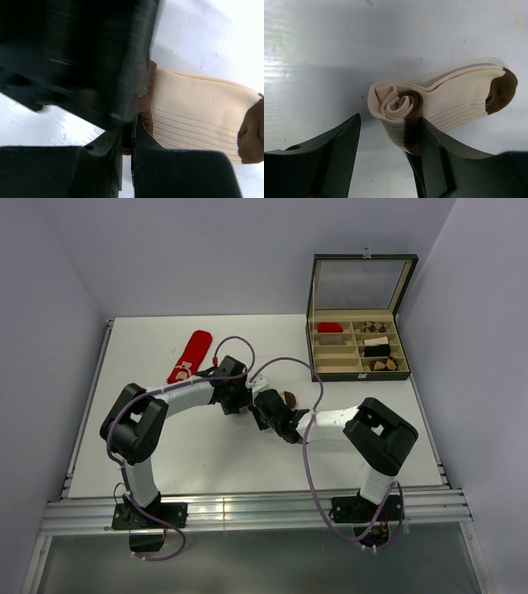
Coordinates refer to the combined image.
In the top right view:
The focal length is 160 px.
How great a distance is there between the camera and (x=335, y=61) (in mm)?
124

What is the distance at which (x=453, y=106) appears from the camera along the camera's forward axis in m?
0.190

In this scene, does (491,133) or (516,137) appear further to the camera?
(516,137)

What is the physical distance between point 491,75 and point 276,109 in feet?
0.719

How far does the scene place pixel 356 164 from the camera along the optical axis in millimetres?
187

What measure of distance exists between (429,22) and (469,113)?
0.413 ft

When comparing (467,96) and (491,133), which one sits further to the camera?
(491,133)

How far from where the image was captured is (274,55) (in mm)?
107

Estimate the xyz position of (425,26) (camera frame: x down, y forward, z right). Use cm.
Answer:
(-6.3, 13.7, 2.5)

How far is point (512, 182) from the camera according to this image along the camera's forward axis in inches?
1.34

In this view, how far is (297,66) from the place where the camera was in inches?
4.55

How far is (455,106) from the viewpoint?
0.630 ft

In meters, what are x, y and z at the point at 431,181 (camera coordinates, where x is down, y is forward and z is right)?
(0.048, 0.094, 0.021)

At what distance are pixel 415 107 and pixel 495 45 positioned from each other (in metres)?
0.121

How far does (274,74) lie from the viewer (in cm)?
11.3

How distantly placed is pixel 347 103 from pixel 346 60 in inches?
1.53

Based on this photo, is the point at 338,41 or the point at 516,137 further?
the point at 516,137
